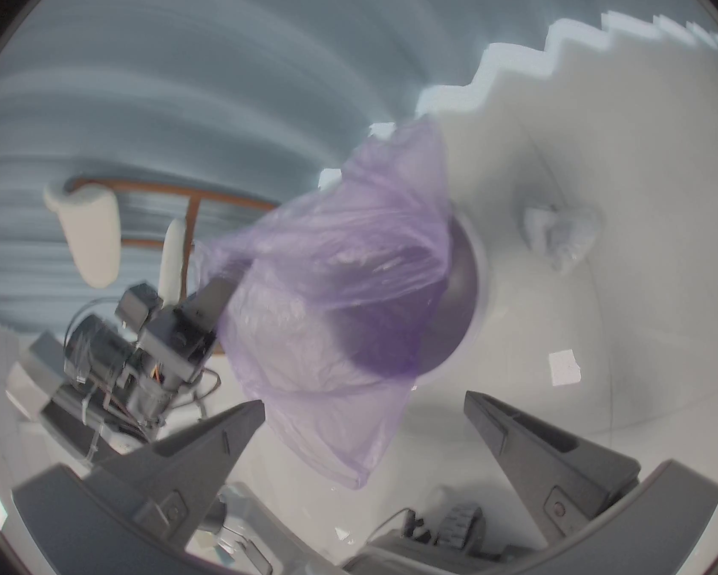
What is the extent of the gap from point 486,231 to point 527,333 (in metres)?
0.203

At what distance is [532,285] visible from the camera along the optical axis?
1.050ft

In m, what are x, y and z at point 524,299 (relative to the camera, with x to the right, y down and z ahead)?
(0.290, 0.019, 0.328)

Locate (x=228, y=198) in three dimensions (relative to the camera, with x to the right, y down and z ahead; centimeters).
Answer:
(-34.0, -23.0, 50.7)

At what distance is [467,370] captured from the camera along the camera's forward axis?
1.272 ft

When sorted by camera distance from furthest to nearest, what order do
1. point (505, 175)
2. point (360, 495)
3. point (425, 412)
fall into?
1. point (360, 495)
2. point (425, 412)
3. point (505, 175)

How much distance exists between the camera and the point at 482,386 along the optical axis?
0.363m

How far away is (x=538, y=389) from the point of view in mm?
292

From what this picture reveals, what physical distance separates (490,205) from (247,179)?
576mm

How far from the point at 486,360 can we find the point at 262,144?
717 mm

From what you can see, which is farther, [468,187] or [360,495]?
[360,495]

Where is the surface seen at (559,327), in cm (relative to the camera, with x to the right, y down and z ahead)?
(33.3, 6.5, 28.3)

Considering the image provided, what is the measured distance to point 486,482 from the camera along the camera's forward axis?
319 mm

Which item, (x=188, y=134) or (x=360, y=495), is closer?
(x=188, y=134)

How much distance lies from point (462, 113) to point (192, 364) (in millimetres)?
643

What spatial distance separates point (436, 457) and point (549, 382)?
29.5cm

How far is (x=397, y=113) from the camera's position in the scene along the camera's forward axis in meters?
0.438

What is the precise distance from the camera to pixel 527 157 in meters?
0.315

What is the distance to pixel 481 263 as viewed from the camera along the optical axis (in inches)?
6.94

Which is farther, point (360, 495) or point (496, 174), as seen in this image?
point (360, 495)

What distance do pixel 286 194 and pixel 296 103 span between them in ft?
0.877

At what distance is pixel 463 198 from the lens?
409 millimetres

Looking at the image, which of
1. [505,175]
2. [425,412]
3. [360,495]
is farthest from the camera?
[360,495]
